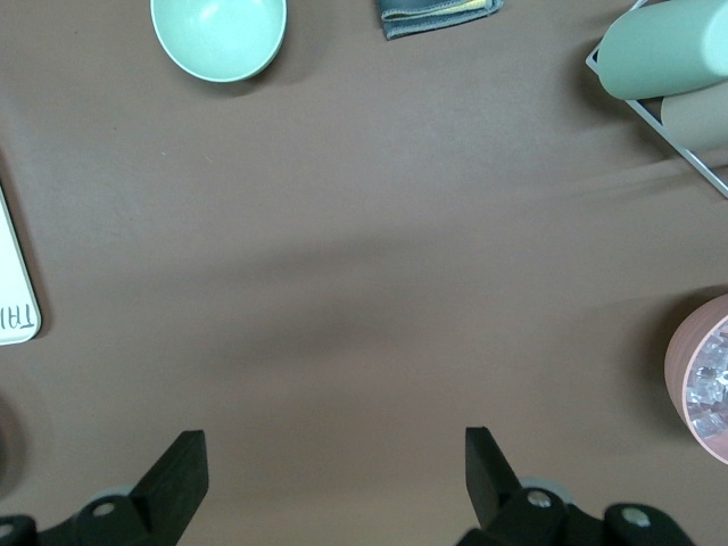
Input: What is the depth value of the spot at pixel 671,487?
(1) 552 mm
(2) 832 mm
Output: 1
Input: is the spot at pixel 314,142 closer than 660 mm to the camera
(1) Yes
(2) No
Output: 1
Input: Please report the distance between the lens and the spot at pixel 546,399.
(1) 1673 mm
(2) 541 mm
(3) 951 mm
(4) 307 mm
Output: 2
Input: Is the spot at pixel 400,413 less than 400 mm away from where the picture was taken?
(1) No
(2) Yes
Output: 1
